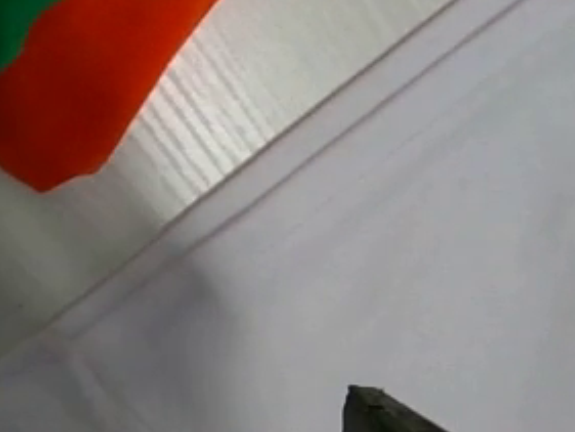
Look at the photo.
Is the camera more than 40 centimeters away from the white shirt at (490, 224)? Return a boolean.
False
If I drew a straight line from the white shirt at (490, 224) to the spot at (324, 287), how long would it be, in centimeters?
Approx. 4.7 centimeters.
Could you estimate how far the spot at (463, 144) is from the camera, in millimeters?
Approx. 213 millimeters.
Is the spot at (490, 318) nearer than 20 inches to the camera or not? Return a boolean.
True
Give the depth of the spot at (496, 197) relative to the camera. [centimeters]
Approx. 21.9 centimeters.
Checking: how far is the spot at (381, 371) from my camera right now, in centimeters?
Approx. 21.9 centimeters.
